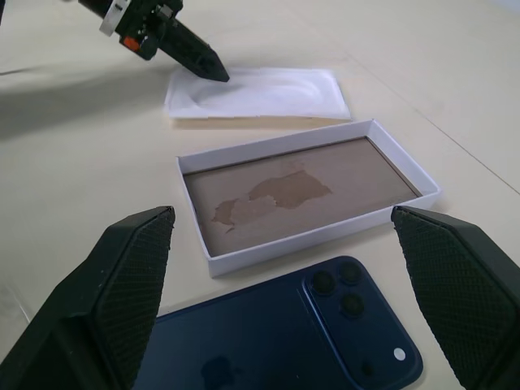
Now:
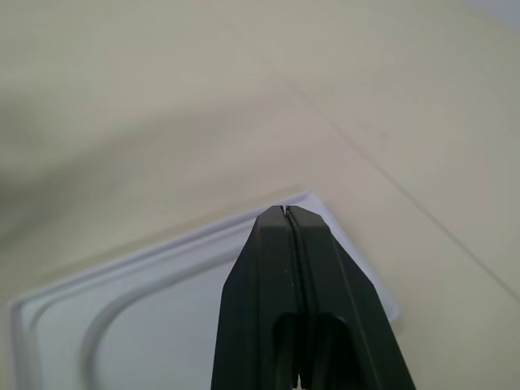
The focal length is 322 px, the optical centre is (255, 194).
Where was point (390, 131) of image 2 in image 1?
[441, 99]
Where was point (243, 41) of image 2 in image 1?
[318, 32]
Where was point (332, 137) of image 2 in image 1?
[392, 99]
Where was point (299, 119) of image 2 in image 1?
[365, 86]
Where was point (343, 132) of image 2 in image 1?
[401, 96]
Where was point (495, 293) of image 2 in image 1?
out of view
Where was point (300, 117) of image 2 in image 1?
[365, 85]
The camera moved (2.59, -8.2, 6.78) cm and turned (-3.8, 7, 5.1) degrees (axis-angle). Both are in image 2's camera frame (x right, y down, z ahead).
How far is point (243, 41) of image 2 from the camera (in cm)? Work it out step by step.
Same point in image 1: (318, 32)
Lens distortion: small
With the camera's turn undone = (318, 32) rotated by (3.8, -7, -5.1) degrees = (264, 3)
Shift in y = 3 − 41 = -38 px
Pixels from centre = 3 − 194 = -191 px
Depth = (focal length × move down − pixels from centre × move ahead) ÷ shift = (322 × (-8.2) − (-191) × 6.78) ÷ (-38) = (-2640.4 − (-1294.98)) ÷ (-38) = -1345.42 ÷ (-38) = 35.4 cm
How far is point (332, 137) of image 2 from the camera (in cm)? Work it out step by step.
Same point in image 1: (392, 99)
Lens distortion: small
With the camera's turn undone = (392, 99) rotated by (3.8, -7, -5.1) degrees = (341, 70)
Shift in y = 70 − 137 = -67 px
Pixels from centre = 70 − 194 = -124 px
Depth = (focal length × move down − pixels from centre × move ahead) ÷ shift = (322 × (-8.2) − (-124) × 6.78) ÷ (-67) = (-2640.4 − (-840.72)) ÷ (-67) = -1799.68 ÷ (-67) = 26.9 cm
